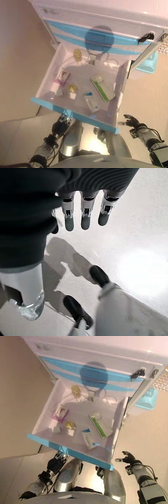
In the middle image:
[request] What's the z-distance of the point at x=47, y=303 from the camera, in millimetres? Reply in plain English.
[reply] Close to 699 millimeters.
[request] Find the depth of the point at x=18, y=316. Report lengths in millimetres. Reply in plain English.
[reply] About 744 millimeters.
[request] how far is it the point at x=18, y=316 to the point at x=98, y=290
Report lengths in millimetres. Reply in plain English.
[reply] 597 millimeters or so.
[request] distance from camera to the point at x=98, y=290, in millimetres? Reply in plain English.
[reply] 646 millimeters from the camera.
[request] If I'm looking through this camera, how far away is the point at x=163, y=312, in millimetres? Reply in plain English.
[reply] About 582 millimeters from the camera.
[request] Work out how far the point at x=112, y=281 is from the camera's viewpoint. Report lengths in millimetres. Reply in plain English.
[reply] Close to 624 millimeters.
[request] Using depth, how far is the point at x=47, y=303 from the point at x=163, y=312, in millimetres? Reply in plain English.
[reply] Close to 663 millimeters.
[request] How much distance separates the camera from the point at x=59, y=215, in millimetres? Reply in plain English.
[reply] I'd say 666 millimeters.
